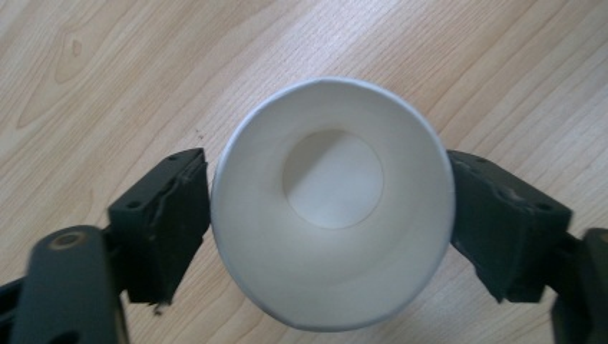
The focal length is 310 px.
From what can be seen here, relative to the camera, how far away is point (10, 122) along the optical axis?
189 mm

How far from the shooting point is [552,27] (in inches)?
5.92

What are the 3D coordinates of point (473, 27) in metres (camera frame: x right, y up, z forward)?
(0.085, 0.072, 0.155)

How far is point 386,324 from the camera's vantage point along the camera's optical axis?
0.174 metres

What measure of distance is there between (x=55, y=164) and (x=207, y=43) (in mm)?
120

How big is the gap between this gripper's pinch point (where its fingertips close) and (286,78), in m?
0.079

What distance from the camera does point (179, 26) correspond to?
6.77 inches

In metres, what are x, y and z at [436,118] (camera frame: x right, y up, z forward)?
(0.068, 0.028, 0.160)

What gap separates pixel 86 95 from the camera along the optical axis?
18.2 cm

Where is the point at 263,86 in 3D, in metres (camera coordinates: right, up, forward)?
(-0.022, 0.047, 0.169)

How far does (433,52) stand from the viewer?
15.8 cm

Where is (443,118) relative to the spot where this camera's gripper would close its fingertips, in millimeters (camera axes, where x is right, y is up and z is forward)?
(62, 30, 48)

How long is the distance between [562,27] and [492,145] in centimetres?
6.4

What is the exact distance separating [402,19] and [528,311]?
0.167m

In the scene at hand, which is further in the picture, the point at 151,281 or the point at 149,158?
the point at 149,158

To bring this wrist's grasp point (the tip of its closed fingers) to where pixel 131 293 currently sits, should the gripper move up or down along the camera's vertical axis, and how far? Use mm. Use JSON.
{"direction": "down", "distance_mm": 26}

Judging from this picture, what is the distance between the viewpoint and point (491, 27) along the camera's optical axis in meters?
0.154

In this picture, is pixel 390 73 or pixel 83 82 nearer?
pixel 390 73

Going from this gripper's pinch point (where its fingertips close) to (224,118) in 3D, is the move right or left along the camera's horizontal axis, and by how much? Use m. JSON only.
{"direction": "left", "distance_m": 0.054}

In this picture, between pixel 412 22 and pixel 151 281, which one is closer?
pixel 151 281

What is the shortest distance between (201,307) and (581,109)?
0.230 m

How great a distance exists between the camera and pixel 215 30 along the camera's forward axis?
0.170 m

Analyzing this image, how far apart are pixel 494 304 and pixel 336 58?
15.6 cm

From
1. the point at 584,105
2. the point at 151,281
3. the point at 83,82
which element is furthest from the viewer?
the point at 83,82

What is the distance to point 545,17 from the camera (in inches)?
5.92

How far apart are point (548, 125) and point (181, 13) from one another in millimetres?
202

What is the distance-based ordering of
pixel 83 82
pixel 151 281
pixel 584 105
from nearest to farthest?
pixel 151 281 → pixel 584 105 → pixel 83 82
